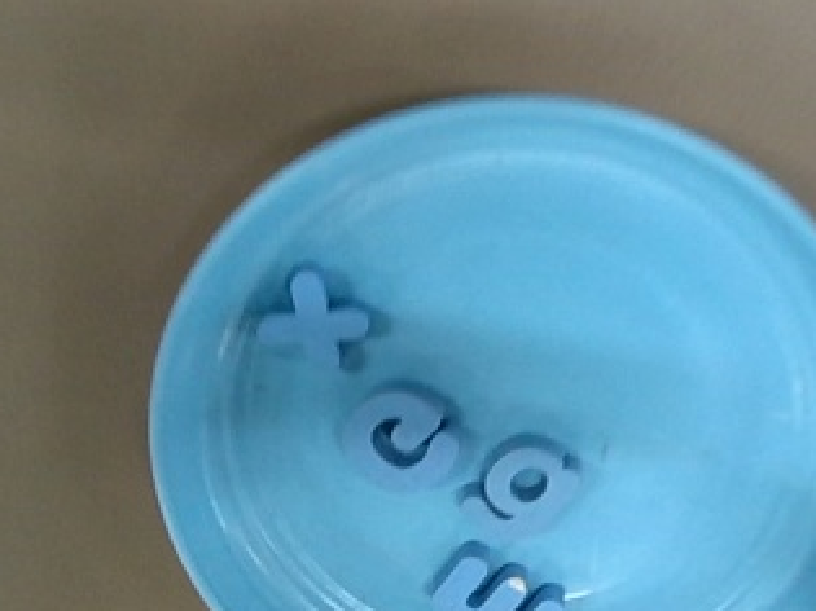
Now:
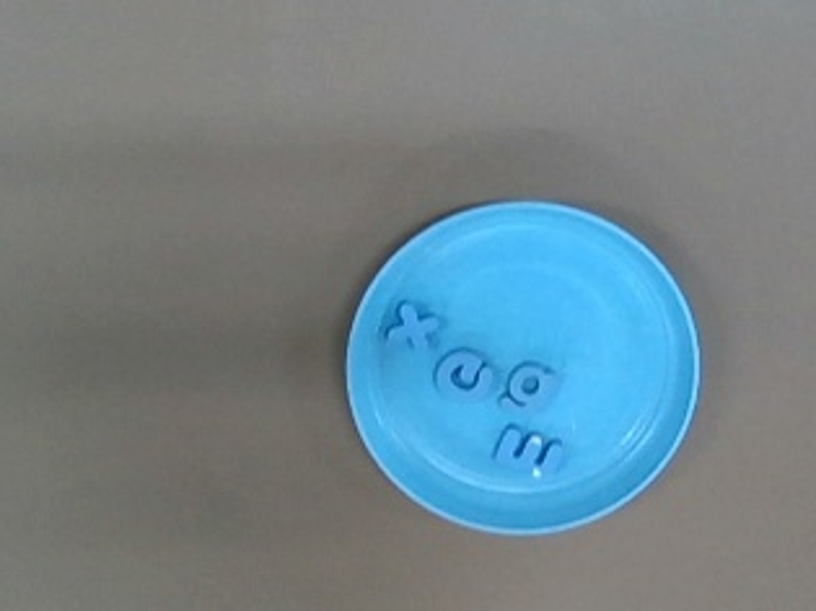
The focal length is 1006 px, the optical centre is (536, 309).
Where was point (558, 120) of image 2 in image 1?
out of view
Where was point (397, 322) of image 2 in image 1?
[284, 304]
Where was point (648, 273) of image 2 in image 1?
out of view
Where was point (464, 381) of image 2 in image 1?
[399, 449]
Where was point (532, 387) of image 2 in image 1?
[531, 486]
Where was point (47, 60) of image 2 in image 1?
out of view
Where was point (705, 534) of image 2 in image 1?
out of view
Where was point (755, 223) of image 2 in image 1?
out of view
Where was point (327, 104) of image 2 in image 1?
out of view
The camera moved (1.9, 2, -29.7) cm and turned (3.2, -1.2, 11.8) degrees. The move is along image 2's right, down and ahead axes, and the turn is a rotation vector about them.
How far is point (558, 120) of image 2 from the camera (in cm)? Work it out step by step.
In image 1: out of view, so can't triangulate
Depth by eye: about 54.8 cm
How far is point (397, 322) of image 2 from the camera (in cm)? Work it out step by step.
In image 1: (284, 304)
Lens distortion: small
With the camera's turn undone = (284, 304) rotated by (-3.2, 1.2, -11.8) degrees = (316, 409)
Parallax in y = 409 - 322 = 87 px
Pixels from centre = 409 - 309 = 100 px
Depth = (focal length * move down - pixels from centre * move ahead) / parallax = (1006 * 2 - 100 * (-29.7)) / 87 = (2012 - (-2970)) / 87 = 4982 / 87 = 57.3 cm
